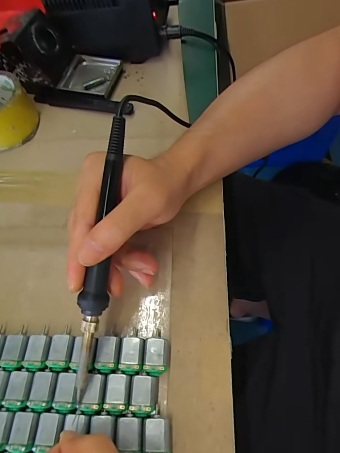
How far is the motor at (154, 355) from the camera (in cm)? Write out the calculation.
Edge pixels: (158, 329), (155, 376)
Physical size parallel to the image plane ≈ 3.8 cm
Size in pixels = √((158 - 155)² + (376 - 329)²) = 47 px
Focal length ≈ 290 px
Depth = focal length × physical size / size in pixels = 290 × 3.8 / 47 = 23.4 cm
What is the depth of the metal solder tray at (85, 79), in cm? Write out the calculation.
Edge pixels: (65, 71), (117, 82)
Physical size parallel to the image plane ≈ 7.1 cm
Size in pixels = √((117 - 65)² + (82 - 71)²) = 53 px
Depth = focal length × physical size / size in pixels = 290 × 7.1 / 53 = 38.8 cm
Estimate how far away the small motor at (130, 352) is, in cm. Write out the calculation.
Edge pixels: (133, 335), (129, 374)
Physical size parallel to the image plane ≈ 3.2 cm
Size in pixels = √((133 - 129)² + (374 - 335)²) = 39 px
Depth = focal length × physical size / size in pixels = 290 × 3.2 / 39 = 23.8 cm
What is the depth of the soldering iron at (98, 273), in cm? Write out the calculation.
Edge pixels: (113, 118), (82, 398)
Physical size parallel to the image plane ≈ 20.7 cm
Size in pixels = √((113 - 82)² + (398 - 118)²) = 282 px
Depth = focal length × physical size / size in pixels = 290 × 20.7 / 282 = 21.3 cm
